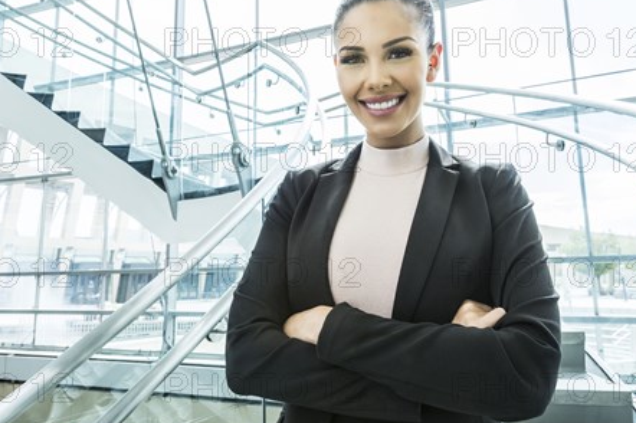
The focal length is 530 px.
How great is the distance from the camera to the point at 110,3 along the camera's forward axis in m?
8.18

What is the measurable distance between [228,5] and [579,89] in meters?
5.71

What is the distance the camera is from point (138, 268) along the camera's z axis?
797 cm

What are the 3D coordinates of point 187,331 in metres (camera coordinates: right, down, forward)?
(-0.41, 0.38, 1.68)

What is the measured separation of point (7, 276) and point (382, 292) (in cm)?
904

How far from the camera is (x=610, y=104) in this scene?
228cm

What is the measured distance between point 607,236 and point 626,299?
148 cm

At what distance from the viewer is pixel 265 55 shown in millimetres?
3809

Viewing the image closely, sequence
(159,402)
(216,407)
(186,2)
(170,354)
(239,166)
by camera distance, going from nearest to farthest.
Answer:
1. (170,354)
2. (159,402)
3. (216,407)
4. (239,166)
5. (186,2)

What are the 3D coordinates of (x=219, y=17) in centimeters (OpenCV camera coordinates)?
(-143, -280, 762)

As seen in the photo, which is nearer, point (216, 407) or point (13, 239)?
point (216, 407)

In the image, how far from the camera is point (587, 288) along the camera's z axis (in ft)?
10.2

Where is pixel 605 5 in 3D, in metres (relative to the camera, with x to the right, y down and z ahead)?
(3.18, -2.29, 5.95)

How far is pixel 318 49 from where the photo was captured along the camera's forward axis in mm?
6894

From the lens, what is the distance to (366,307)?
0.87 meters

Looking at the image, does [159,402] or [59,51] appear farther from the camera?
[59,51]

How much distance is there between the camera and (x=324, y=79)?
18.5 feet

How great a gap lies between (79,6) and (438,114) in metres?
3.01

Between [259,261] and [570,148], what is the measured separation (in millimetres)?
2452

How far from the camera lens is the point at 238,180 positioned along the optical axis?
383 cm

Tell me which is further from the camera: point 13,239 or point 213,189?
point 13,239

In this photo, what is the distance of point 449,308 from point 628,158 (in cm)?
185

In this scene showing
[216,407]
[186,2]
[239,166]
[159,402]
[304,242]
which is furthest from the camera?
[186,2]
